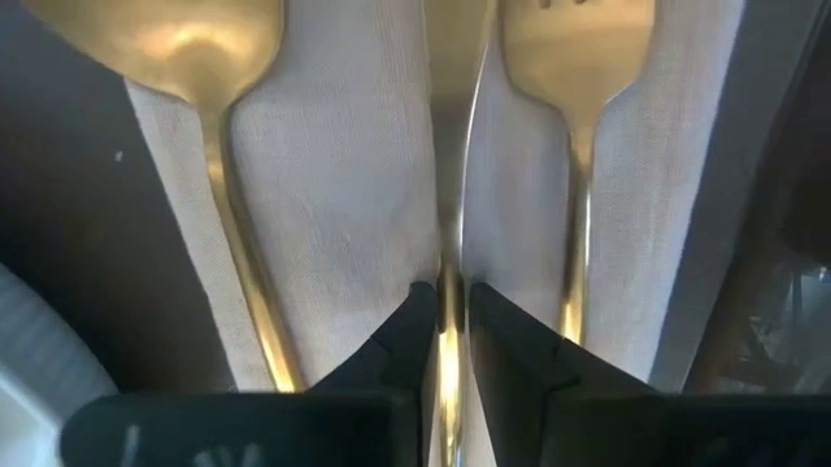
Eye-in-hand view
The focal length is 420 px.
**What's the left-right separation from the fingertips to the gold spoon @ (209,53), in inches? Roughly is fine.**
Left by 2 inches

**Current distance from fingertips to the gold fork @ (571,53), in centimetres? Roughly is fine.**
6 centimetres

